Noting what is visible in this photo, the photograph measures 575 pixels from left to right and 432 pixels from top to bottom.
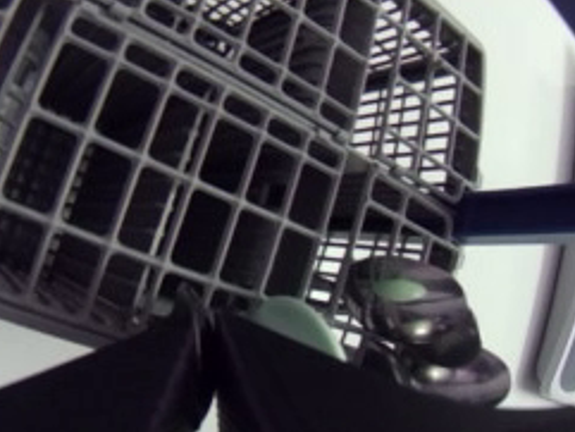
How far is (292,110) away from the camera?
14.8 cm

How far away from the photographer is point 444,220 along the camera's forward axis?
0.19 m

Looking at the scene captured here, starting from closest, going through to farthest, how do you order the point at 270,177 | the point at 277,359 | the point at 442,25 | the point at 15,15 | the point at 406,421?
1. the point at 406,421
2. the point at 277,359
3. the point at 15,15
4. the point at 270,177
5. the point at 442,25

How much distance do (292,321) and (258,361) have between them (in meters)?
0.05

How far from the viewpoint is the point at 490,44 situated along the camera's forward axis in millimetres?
427

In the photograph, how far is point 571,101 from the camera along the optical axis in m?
0.53

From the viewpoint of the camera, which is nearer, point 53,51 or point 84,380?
point 84,380

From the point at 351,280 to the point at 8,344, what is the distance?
15.2cm

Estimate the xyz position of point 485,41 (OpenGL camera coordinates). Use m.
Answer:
(0.172, 0.144, -0.422)

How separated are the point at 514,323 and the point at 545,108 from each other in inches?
8.18

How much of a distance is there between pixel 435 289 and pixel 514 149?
33.9cm

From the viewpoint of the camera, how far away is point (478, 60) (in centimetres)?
20.6

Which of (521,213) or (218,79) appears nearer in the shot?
(218,79)

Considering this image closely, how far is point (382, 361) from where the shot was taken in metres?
0.16

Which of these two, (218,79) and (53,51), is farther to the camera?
(218,79)

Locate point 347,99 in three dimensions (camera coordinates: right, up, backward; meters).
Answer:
(0.019, 0.035, -0.162)

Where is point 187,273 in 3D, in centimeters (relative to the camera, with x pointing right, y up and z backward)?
(-2.4, -1.4, -13.0)

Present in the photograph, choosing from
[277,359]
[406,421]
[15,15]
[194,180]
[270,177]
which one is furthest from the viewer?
[270,177]

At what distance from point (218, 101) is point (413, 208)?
0.265ft

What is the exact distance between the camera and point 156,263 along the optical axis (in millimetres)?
123

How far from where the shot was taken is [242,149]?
0.15 metres

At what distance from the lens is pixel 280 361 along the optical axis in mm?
78

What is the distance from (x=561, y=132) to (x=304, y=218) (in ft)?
1.52
